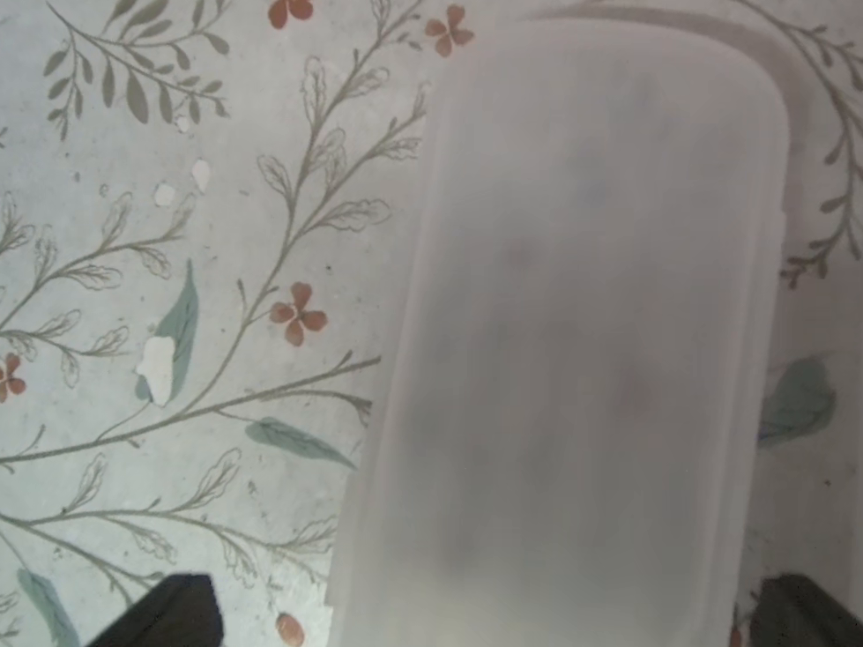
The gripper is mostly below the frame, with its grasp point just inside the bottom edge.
Operator: Should the end effector go left or right so it's aligned with the frosted white plastic pencil case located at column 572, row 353?
Robot: right
Operator: To have my jaws aim straight at the frosted white plastic pencil case, which way in my camera view: up or down?
Robot: up
Operator: Forward gap along the tool axis between gripper tips and the frosted white plastic pencil case in centimeters?
Robot: 5.0cm
